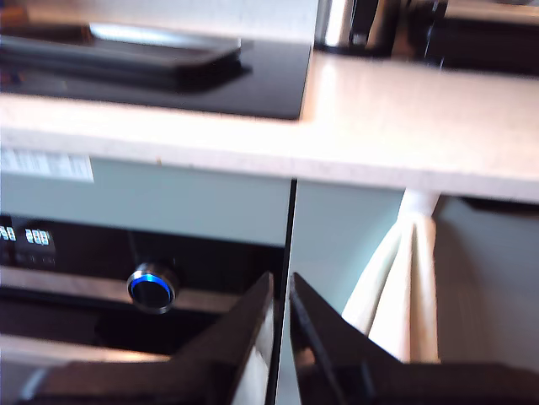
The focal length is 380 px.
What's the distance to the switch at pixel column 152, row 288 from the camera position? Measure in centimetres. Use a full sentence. Measured from the camera, the switch at pixel column 152, row 288 is 40.2 cm away.
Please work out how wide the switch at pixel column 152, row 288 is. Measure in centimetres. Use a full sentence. The real width of the switch at pixel column 152, row 288 is roughly 5.2 cm.
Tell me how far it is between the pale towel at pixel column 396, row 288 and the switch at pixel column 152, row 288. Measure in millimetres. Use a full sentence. The Euclidean distance from the pale towel at pixel column 396, row 288 to the switch at pixel column 152, row 288 measures 243 mm.
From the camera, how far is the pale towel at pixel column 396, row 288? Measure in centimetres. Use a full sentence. The distance between the lens and the pale towel at pixel column 396, row 288 is 32.8 cm.
